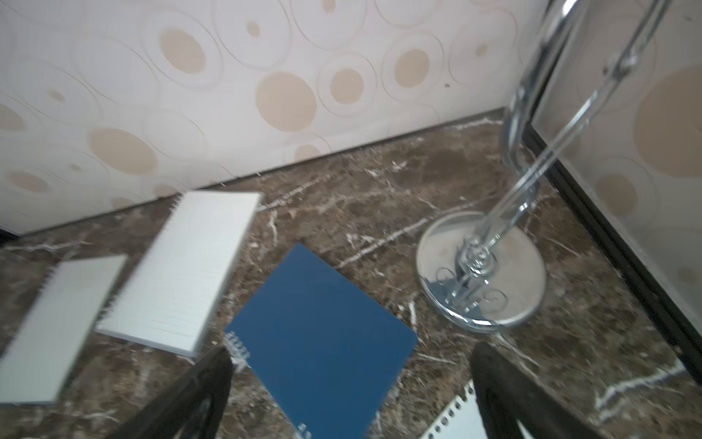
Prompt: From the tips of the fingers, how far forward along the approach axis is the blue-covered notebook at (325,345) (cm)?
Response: Still 14.4 cm.

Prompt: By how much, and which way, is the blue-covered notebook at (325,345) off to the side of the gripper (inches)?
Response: Roughly 1.2 in left.

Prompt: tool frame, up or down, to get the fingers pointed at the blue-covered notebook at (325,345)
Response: Move down.

